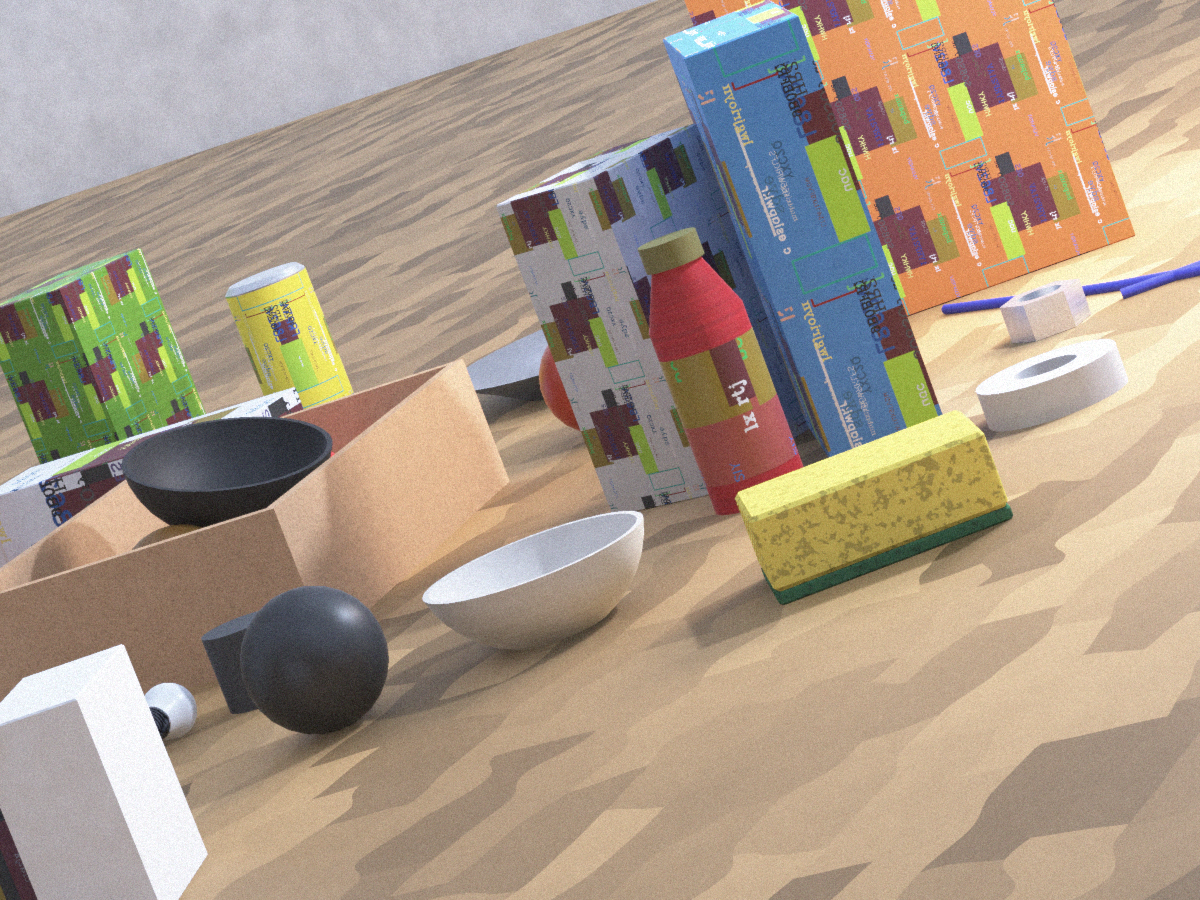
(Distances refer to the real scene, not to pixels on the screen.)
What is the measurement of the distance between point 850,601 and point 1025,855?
0.434 meters

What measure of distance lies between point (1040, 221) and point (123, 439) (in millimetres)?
595

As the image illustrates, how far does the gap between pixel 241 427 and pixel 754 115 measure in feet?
1.291

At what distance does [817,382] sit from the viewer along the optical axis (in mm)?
2009

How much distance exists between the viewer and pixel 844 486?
5.742 ft

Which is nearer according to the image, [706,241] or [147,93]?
[706,241]

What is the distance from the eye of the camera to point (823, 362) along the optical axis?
2007 mm

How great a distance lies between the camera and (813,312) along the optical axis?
2003mm

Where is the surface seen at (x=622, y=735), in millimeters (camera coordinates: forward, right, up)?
(1637, 9, -114)

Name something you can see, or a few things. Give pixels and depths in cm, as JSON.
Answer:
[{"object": "nut", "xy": [1045, 311], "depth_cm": 213.6}]

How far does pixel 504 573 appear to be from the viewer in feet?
6.291

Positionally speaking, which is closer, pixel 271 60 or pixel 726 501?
pixel 726 501

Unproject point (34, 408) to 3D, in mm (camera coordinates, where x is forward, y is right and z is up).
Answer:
(2629, -363, 27)

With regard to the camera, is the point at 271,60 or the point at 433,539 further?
the point at 271,60

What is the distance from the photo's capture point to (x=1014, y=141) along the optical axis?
2.339 metres

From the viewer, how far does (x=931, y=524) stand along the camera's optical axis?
1754mm

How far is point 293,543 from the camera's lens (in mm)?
2036

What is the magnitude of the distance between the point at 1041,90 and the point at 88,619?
25.29 inches
